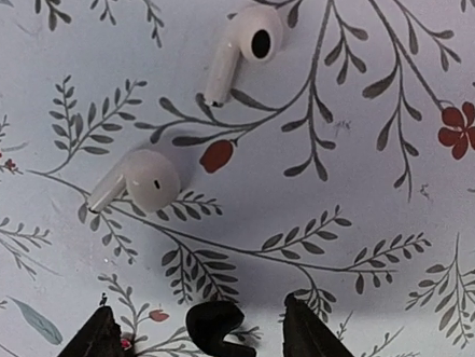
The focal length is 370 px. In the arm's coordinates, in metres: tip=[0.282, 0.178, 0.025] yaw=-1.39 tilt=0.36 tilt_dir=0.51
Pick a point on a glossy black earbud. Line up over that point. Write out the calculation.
Glossy black earbud: pixel (212, 319)
Spot straight below the gripper: (208, 288)
Gap right in the picture ~ 0.002 m
Gap up in the picture ~ -0.007 m
Picture right, in the arm's axes = (cos(yaw), sin(yaw)) = (cos(-1.39), sin(-1.39)) = (0.180, -0.984)
Picture up, in the arm's axes = (-sin(yaw), cos(yaw)) = (0.984, 0.180)
Move = gap right * picture right + gap up * picture up = 0.002 * (0.180, -0.984) + (-0.007) * (0.984, 0.180) = (-0.007, -0.003) m
Goal = tip + move = (0.282, 0.178) + (-0.007, -0.003) = (0.275, 0.175) m
Length of the move = sqrt((-0.007)**2 + (-0.003)**2) = 0.008 m
Lined up before the move (within 0.02 m)? 0.008 < 0.02, so yes
